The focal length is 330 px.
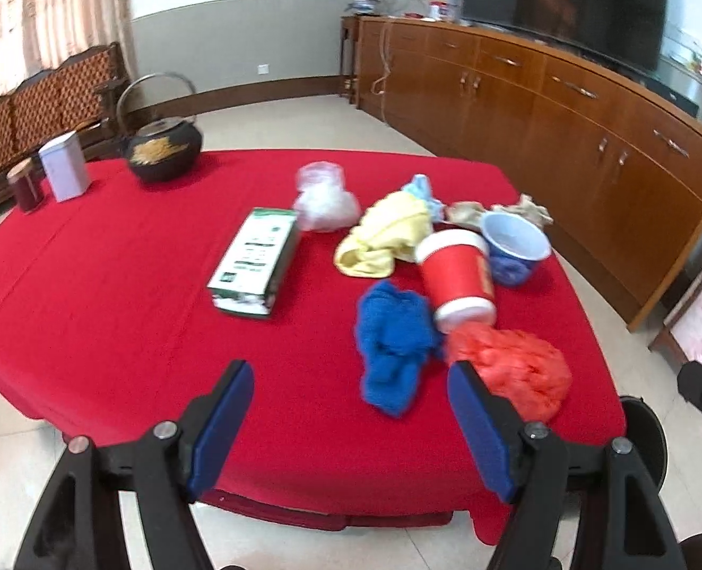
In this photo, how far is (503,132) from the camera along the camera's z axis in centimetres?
117.3

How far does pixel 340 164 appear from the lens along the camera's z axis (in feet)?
1.701

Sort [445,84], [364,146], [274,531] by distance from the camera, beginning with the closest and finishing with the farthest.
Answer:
[274,531] < [445,84] < [364,146]

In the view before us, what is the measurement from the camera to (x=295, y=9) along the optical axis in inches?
73.37

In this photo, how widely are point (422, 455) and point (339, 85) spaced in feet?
9.872

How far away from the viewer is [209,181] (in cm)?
47.1

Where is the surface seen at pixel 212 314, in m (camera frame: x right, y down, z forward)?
(-0.132, 0.028, 0.288)

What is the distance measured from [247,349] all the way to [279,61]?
9.019ft

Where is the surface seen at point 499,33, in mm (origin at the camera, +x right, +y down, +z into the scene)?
(626, -1044, 940)

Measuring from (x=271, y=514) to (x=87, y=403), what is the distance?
0.370 m

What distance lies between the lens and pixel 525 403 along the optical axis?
0.202 metres

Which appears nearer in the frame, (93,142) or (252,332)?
(252,332)

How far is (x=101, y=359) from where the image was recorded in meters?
0.239

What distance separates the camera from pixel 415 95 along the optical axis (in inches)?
63.00

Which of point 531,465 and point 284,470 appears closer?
point 531,465

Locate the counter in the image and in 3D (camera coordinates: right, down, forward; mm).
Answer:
(107, 258), at (-315, -33, 333)

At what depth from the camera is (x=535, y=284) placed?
13.15 inches

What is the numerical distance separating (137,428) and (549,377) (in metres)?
0.331

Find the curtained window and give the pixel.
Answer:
[43,8]
